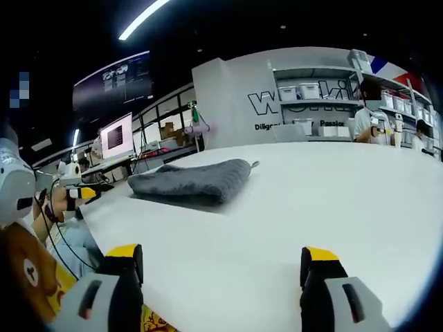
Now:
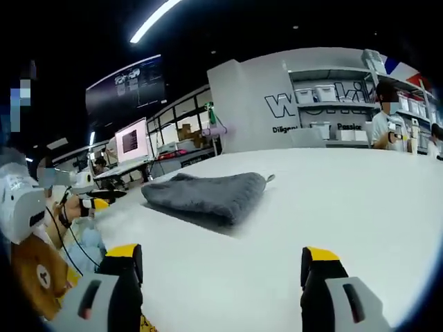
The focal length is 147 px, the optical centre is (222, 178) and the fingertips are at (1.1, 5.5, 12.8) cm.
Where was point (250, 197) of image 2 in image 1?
[237, 178]
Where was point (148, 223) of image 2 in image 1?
[136, 212]
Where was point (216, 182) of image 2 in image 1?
[202, 169]
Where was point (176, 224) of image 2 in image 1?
[164, 209]
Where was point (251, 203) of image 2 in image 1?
[239, 183]
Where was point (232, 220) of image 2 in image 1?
[221, 197]
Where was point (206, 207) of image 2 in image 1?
[196, 188]
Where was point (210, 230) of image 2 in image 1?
[200, 210]
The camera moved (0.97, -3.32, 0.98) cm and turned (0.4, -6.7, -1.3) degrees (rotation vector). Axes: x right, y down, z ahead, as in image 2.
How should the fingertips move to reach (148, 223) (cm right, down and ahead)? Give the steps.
In image 1: (136, 212)
Lens distortion: too large to triangulate
Depth ≈ 31.0 cm
Right of the camera ≈ -18.0 cm
Down from the camera ≈ 10.8 cm
From the fingertips = (right, down, depth) - fingertips = (-18.0, 10.8, 31.0) - (1.1, 5.5, 12.8) = (-19.1, 5.3, 18.2) cm
Between the fingers? no
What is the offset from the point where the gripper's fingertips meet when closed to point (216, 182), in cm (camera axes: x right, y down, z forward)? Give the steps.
In image 1: (202, 169)
Lens distortion: small
Corrected for the turn = (202, 169) rotated by (-0.4, 6.7, 1.3) degrees = (220, 170)
Shift in y = 170 - 182 = -12 px
Pixels from centre = 170 - 178 = -8 px
Depth = (focal length × move down - pixels from centre × move ahead) / shift = (147 × (-3.32) - (-8) × 0.98) / (-12) = (-488.04 - (-7.84)) / (-12) = -480.2 / (-12) = 40.0 cm
Right of the camera ≈ -1.8 cm
Down from the camera ≈ 1.1 cm
From the fingertips = (right, down, depth) - fingertips = (-1.8, 1.1, 40.0) - (1.1, 5.5, 12.8) = (-2.9, -4.4, 27.2) cm
Between the fingers? no
